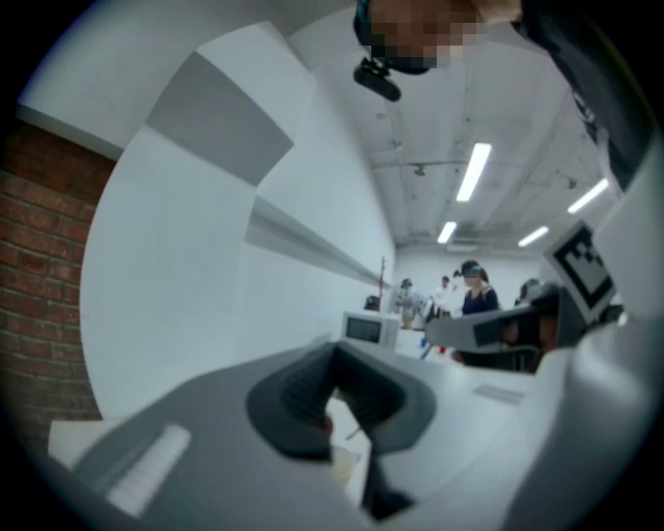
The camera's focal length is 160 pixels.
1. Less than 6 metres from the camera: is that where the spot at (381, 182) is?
yes
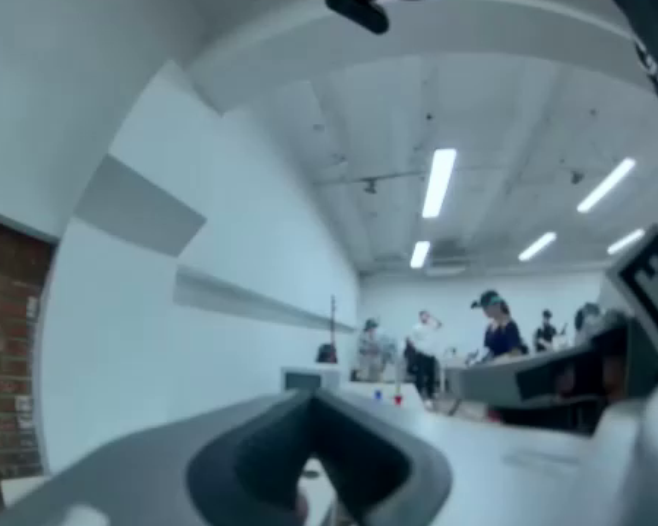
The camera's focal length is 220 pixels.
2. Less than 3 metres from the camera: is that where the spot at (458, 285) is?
no
